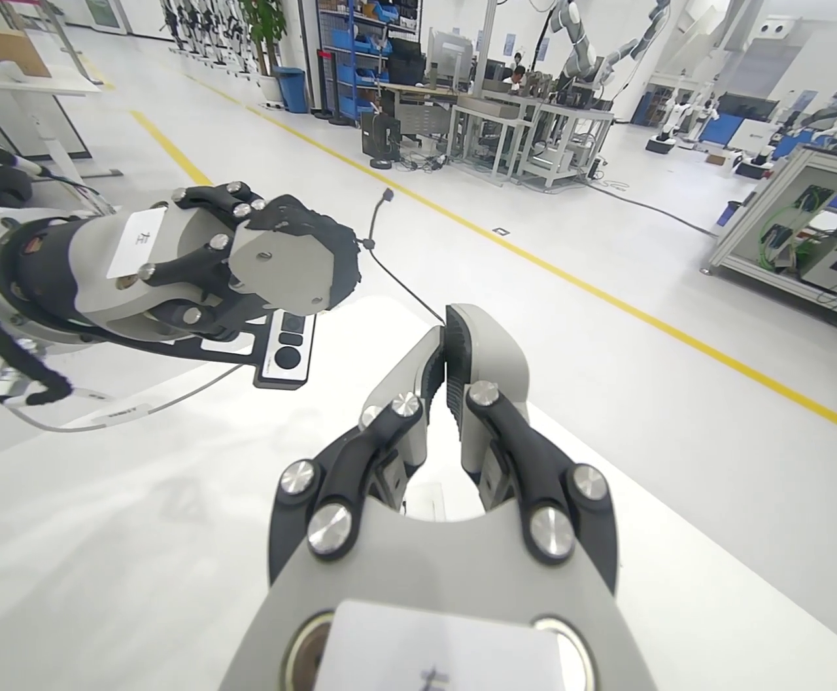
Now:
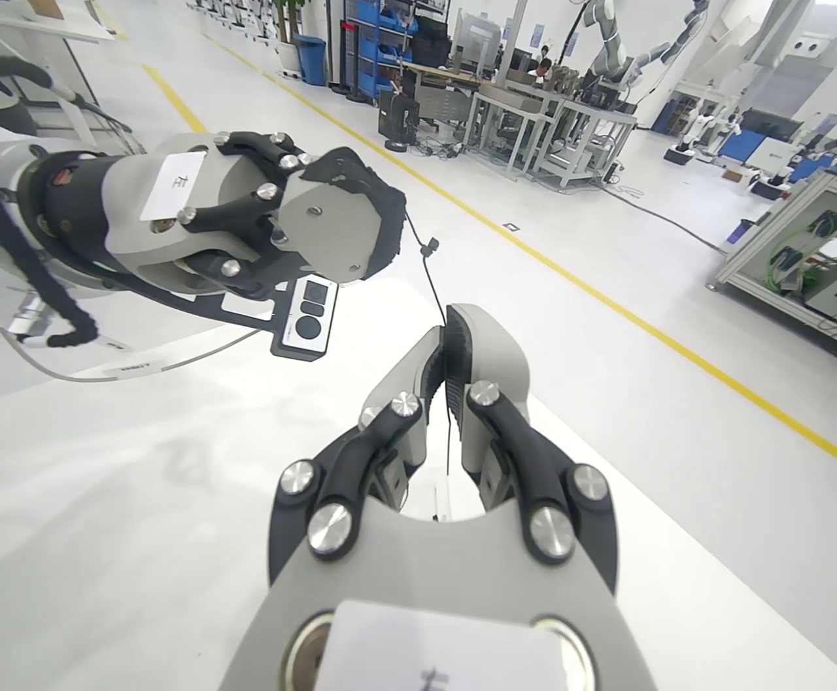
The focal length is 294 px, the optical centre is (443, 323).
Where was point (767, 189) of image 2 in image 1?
[751, 169]
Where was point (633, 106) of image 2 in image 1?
[609, 102]
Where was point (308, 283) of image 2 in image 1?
[285, 314]
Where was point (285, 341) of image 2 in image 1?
[265, 374]
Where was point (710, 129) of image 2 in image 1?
[688, 117]
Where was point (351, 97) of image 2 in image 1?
[334, 121]
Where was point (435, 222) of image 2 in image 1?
[425, 233]
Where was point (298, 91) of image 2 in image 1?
[282, 120]
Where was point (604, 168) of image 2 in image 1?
[587, 165]
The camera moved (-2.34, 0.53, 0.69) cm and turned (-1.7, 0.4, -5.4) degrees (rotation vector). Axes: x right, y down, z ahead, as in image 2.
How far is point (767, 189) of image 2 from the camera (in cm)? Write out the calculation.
Match in image 1: (751, 169)
Lens distortion: small
Without the rotation = (751, 169) rotated by (1.7, -0.4, 5.4) degrees = (765, 189)
Shift in x = 765 − 767 = -2 px, too small to triangulate
Estimated depth ≈ 462.0 cm
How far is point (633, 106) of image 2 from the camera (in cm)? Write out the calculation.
Match in image 1: (609, 102)
Lens distortion: small
Without the rotation = (609, 102) rotated by (1.7, -0.4, 5.4) degrees = (631, 106)
Shift in x = 631 − 633 = -2 px, too small to triangulate
Estimated depth ≈ 355.9 cm
